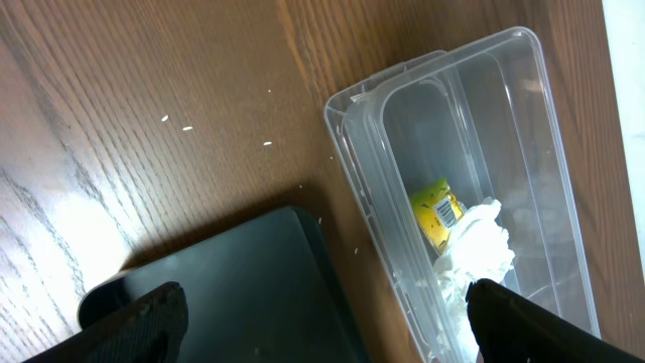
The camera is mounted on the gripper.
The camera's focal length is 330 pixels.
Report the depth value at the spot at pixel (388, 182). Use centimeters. Approx. 21.4 centimeters.
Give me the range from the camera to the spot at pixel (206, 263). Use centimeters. Approx. 28.9 centimeters.
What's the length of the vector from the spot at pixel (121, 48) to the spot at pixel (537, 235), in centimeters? Approx. 40.7 centimeters.
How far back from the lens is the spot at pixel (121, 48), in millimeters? Approx. 250 millimeters.
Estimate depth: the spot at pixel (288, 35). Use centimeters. Approx. 28.2 centimeters.
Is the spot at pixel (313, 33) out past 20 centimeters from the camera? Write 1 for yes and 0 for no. 1
